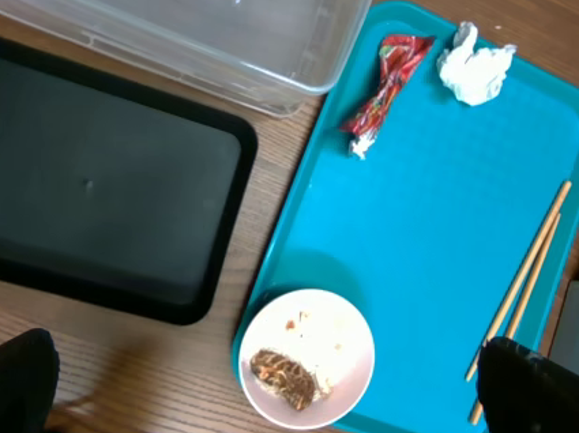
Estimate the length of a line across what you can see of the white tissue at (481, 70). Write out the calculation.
Real size ~ 6.6 cm
Edges: (444, 50), (502, 81)
Apparent size = sqrt((502 - 444)**2 + (81 - 50)**2) = 66 px
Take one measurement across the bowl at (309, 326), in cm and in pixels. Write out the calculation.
Real size ~ 12.1 cm
Edges: (239, 359), (373, 359)
Apparent size = 373 - 239 = 134 px
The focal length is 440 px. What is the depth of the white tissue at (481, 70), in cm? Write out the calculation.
Distance from the camera = focal length * real size / apparent size = 440 * 6.6 / 66 = 44.0 cm
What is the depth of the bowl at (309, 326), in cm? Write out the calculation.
Distance from the camera = focal length * real size / apparent size = 440 * 12.1 / 134 = 39.7 cm
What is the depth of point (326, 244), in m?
0.43
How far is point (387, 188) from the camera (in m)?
0.44
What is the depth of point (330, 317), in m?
0.41
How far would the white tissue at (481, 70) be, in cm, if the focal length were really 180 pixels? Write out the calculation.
Distance from the camera = focal length * real size / apparent size = 180 * 6.6 / 66 = 18.0 cm
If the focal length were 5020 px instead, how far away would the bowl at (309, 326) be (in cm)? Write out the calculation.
Distance from the camera = focal length * real size / apparent size = 5020 * 12.1 / 134 = 453.3 cm
